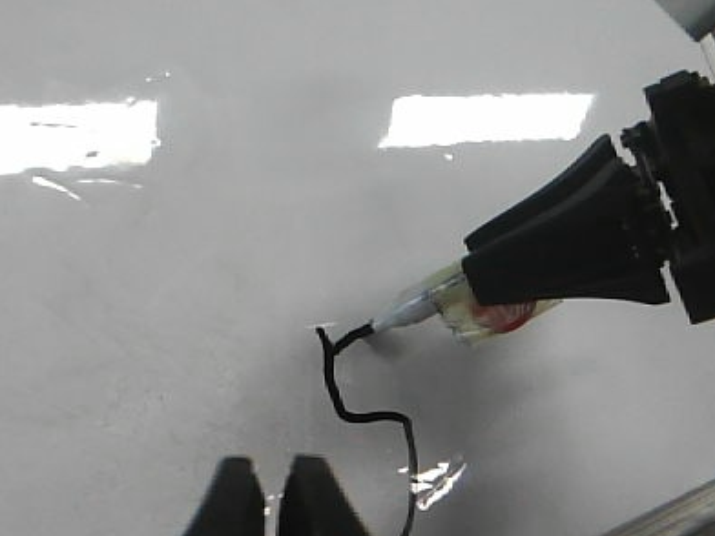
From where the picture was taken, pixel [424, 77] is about 46 cm away.
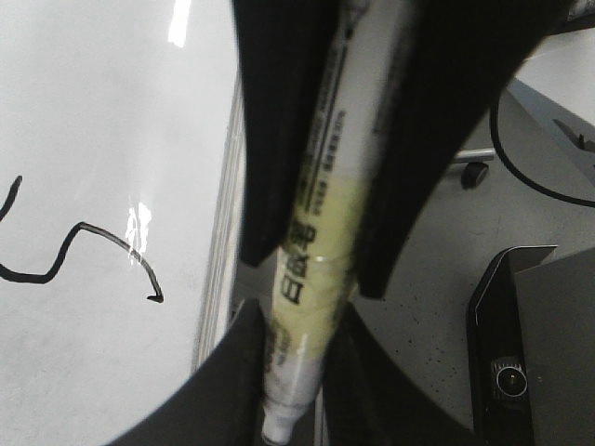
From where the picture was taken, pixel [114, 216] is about 28 cm away.
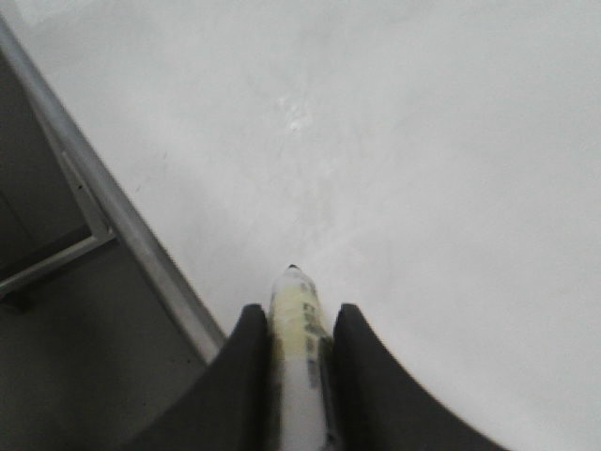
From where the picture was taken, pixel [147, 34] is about 32 cm away.
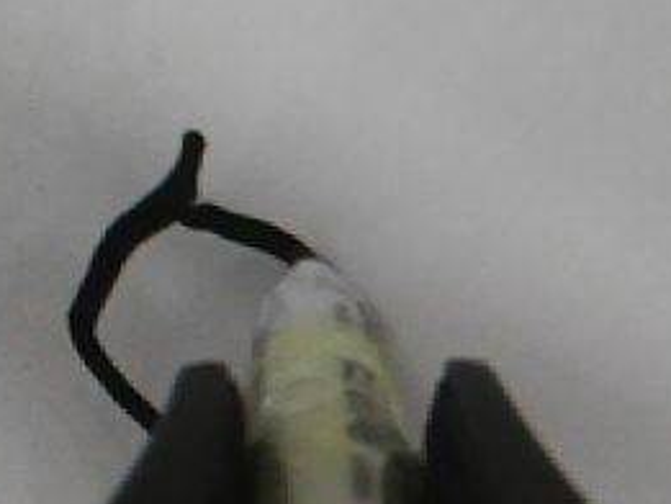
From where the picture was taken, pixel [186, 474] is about 10 cm away.
